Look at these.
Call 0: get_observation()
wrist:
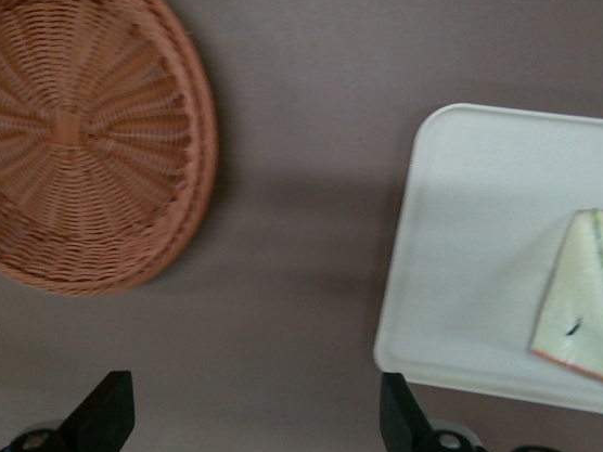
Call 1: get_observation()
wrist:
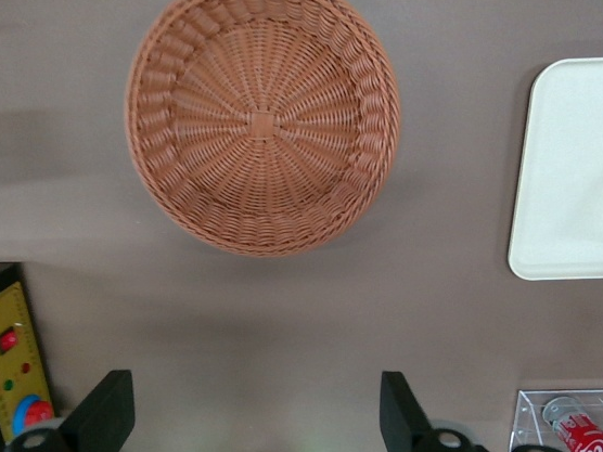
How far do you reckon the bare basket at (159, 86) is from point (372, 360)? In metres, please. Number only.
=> 0.451
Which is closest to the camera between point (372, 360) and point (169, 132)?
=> point (169, 132)
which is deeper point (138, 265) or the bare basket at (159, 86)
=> point (138, 265)
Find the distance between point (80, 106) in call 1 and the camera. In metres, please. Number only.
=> 0.496
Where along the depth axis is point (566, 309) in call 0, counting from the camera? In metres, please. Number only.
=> 0.378
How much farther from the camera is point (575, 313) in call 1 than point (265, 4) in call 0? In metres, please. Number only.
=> 0.226
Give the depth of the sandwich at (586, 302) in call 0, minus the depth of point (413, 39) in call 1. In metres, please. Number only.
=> -0.105
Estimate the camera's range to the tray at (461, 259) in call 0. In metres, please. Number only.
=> 0.386
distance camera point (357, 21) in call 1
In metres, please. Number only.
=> 0.420
